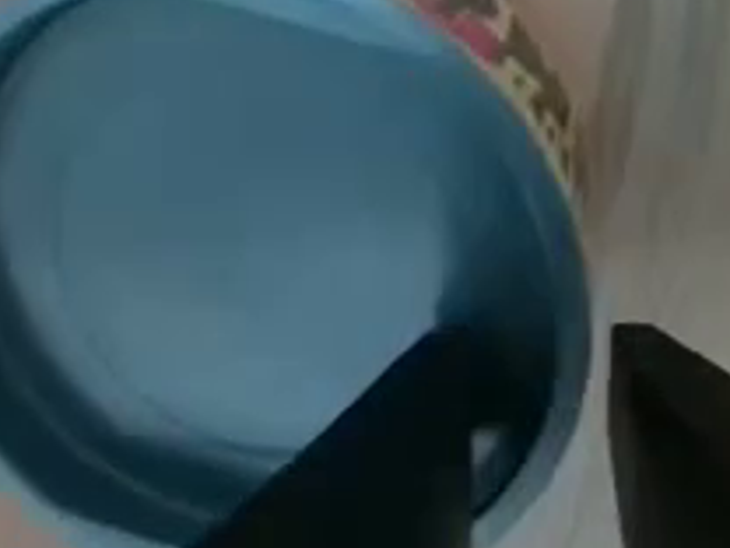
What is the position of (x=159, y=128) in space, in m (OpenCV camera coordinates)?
(-0.019, -0.013, 0.105)

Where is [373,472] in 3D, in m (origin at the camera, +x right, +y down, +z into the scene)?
(0.001, 0.013, 0.075)

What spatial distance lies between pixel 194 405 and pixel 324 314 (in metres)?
0.018

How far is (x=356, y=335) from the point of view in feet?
0.362

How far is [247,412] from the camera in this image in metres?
0.116

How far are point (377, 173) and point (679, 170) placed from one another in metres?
0.038

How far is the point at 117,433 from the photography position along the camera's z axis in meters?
0.119

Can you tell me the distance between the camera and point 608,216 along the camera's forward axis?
0.126 m

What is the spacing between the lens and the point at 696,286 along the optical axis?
12.7 centimetres

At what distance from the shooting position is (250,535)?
67 millimetres

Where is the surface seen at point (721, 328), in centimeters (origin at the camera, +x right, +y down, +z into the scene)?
(4.1, 0.6, 12.9)

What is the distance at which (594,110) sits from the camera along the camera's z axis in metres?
0.121

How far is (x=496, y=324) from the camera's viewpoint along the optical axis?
0.344ft

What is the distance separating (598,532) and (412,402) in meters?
0.066

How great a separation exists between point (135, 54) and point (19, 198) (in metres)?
0.019

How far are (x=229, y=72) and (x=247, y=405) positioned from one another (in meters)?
0.034

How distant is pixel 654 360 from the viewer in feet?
0.312
